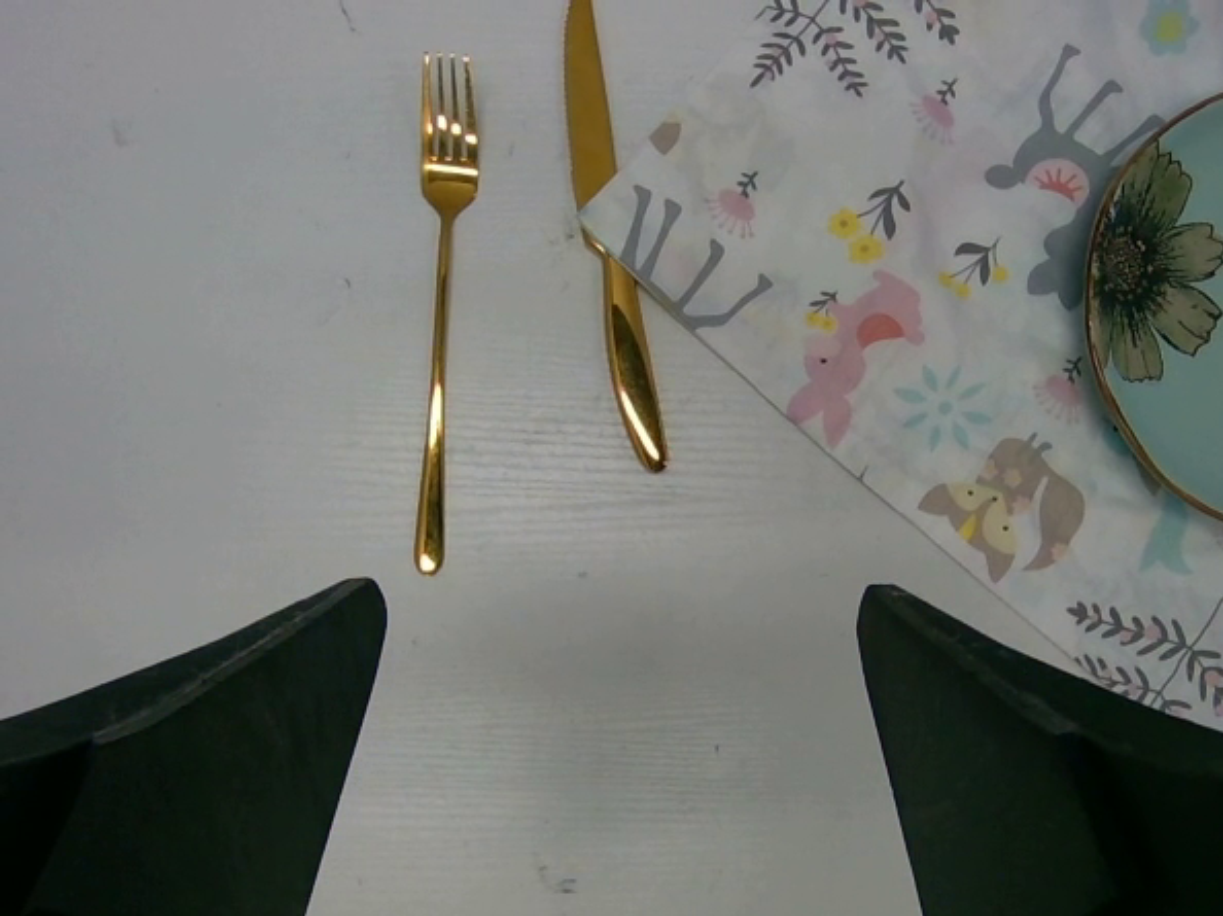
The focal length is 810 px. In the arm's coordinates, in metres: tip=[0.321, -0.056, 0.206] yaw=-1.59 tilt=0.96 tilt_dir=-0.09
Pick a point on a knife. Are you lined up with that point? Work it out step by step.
Knife: pixel (587, 97)
Where the gripper would land if lowered straight down: (597, 580)
Offset right in the picture ≈ -0.005 m
Offset up in the picture ≈ 0.206 m
Picture right, in the arm's axes = (cos(yaw), sin(yaw)) = (cos(-1.59), sin(-1.59)) = (-0.019, -1.000)
Picture up, in the arm's axes = (-sin(yaw), cos(yaw)) = (1.000, -0.019)
Move = offset right × picture right + offset up × picture up = -0.005 × (-0.019, -1.000) + 0.206 × (1.000, -0.019) = (0.206, 0.001) m
New position = tip + move = (0.321, -0.056) + (0.206, 0.001) = (0.527, -0.055) m
Distance to move = √(0.206² + 0.001²) = 0.206 m
Lined up (within 0.02 m)? 0.206 ≥ 0.02, so no
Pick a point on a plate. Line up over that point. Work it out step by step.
Plate: pixel (1201, 299)
Where the gripper would land if lowered straight down: (597, 580)
Offset right in the picture ≈ 0.264 m
Offset up in the picture ≈ 0.123 m
Picture right, in the arm's axes = (cos(yaw), sin(yaw)) = (cos(-1.59), sin(-1.59)) = (-0.019, -1.000)
Picture up, in the arm's axes = (-sin(yaw), cos(yaw)) = (1.000, -0.019)
Move = offset right × picture right + offset up × picture up = 0.264 × (-0.019, -1.000) + 0.123 × (1.000, -0.019) = (0.118, -0.266) m
New position = tip + move = (0.321, -0.056) + (0.118, -0.266) = (0.439, -0.322) m
Distance to move = √(0.118² + (-0.266)²) = 0.291 m
Lined up before the move (within 0.02 m)? 0.291 ≥ 0.02, so no
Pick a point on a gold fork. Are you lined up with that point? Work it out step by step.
Gold fork: pixel (449, 145)
Where the gripper would land if lowered straight down: (597, 580)
Offset right in the picture ≈ -0.063 m
Offset up in the picture ≈ 0.183 m
Picture right, in the arm's axes = (cos(yaw), sin(yaw)) = (cos(-1.59), sin(-1.59)) = (-0.019, -1.000)
Picture up, in the arm's axes = (-sin(yaw), cos(yaw)) = (1.000, -0.019)
Move = offset right × picture right + offset up × picture up = -0.063 × (-0.019, -1.000) + 0.183 × (1.000, -0.019) = (0.184, 0.060) m
New position = tip + move = (0.321, -0.056) + (0.184, 0.060) = (0.505, 0.004) m
Distance to move = √(0.184² + 0.060²) = 0.194 m
Lined up (within 0.02 m)? 0.194 ≥ 0.02, so no
